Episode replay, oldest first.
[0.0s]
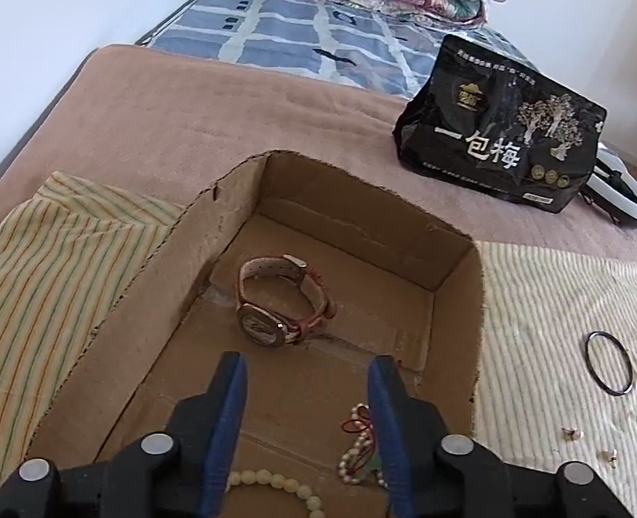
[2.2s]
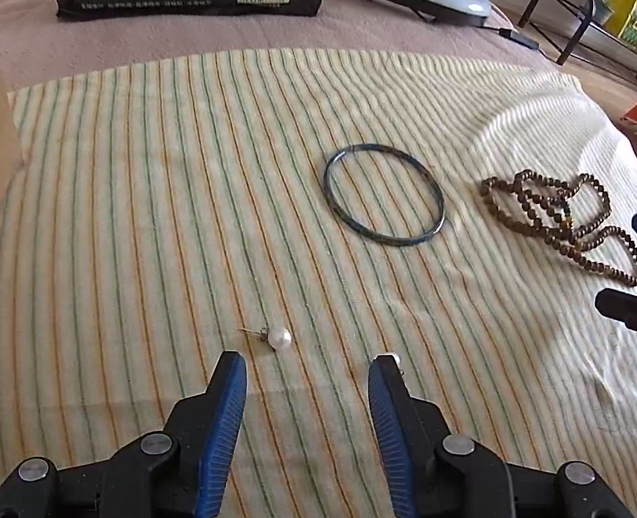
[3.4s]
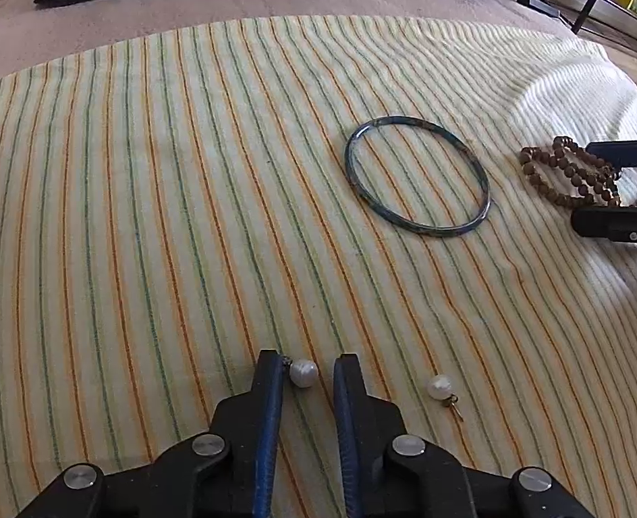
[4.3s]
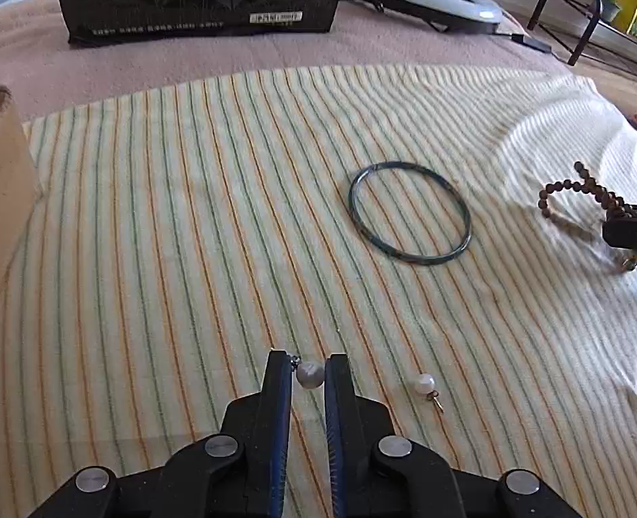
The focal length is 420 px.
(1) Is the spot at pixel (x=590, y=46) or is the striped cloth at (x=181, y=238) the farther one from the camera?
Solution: the spot at pixel (x=590, y=46)
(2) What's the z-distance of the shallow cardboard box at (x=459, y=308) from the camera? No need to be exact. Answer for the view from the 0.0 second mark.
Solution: about 257 mm
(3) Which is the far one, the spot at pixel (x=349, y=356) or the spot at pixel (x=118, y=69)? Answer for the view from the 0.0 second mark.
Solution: the spot at pixel (x=118, y=69)
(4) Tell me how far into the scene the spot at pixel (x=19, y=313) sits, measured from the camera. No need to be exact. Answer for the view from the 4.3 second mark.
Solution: about 142 mm
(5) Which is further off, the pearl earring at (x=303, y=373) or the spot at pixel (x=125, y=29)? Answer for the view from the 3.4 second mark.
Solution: the spot at pixel (x=125, y=29)
